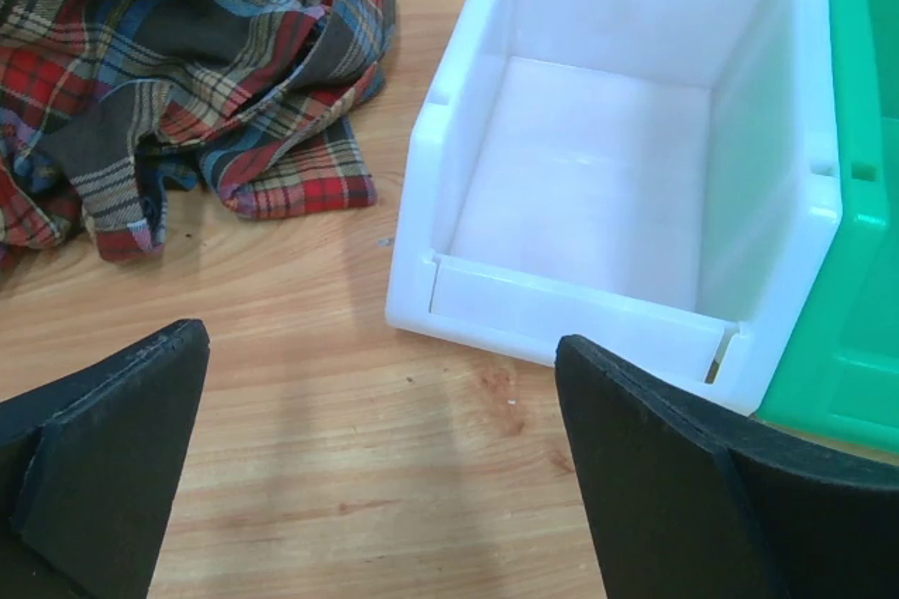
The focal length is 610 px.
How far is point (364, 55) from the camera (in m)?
0.280
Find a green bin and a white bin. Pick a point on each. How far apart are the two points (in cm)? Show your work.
Green bin: pixel (868, 388), depth ≈ 17.4 cm
White bin: pixel (620, 217), depth ≈ 25.5 cm
Difference in the image plane ≈ 6.9 cm
Depth difference = 25.5 − 17.4 = 8.1 cm
Distance = √(difference in the image plane² + depth difference²) = √(6.9² + 8.1²) = 10.6 cm
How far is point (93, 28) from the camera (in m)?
0.241
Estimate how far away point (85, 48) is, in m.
0.236
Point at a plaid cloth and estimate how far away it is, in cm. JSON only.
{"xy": [38, 69], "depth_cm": 23.2}
